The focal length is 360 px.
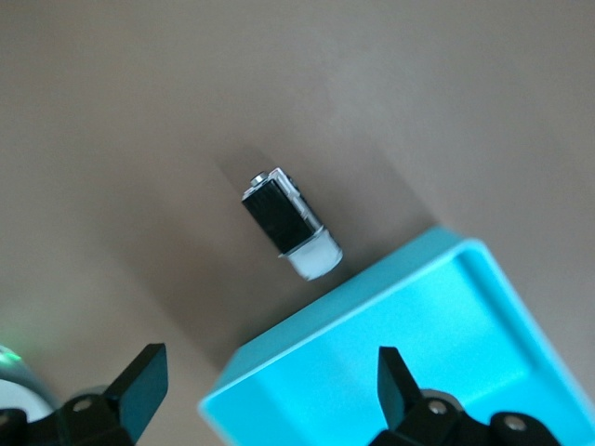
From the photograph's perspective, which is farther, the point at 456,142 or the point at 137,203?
the point at 137,203

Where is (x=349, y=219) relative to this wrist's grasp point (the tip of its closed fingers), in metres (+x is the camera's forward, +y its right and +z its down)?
(0.248, 0.067, -0.065)

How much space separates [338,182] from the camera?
40.3cm

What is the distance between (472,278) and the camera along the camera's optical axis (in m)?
0.40

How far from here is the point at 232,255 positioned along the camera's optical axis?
0.43 metres

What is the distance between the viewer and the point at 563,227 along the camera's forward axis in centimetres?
38.9

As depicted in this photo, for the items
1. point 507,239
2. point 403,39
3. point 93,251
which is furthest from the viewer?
point 93,251

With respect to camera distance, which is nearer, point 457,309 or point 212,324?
point 457,309

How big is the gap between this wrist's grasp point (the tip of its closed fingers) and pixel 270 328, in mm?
299

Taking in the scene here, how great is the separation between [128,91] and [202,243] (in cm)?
19.1

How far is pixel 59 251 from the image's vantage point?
18.00 inches

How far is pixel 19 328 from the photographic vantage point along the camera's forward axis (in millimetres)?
491

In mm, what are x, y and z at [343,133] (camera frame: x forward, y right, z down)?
(389, 47, -99)

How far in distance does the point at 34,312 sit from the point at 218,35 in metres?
0.43

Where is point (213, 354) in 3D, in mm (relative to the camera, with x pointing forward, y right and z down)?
(469, -113, 170)

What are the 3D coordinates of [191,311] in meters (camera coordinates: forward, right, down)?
(0.458, -0.139, 0.111)

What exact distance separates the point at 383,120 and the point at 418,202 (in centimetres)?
9.8

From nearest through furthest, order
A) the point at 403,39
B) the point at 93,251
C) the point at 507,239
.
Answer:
the point at 403,39 < the point at 507,239 < the point at 93,251

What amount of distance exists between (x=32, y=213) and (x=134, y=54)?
0.24 m

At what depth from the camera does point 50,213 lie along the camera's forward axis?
1.462ft

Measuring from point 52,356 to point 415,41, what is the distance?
606mm

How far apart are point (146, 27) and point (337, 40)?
0.675ft

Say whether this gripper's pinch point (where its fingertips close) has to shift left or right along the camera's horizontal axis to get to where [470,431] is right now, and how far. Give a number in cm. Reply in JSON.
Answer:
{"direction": "right", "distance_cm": 5.9}

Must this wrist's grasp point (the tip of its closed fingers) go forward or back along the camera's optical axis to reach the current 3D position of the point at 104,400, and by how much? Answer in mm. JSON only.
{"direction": "back", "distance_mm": 51}

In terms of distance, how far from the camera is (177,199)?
1.394 ft

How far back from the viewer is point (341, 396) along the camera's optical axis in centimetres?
46.4

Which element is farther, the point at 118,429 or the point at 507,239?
the point at 507,239
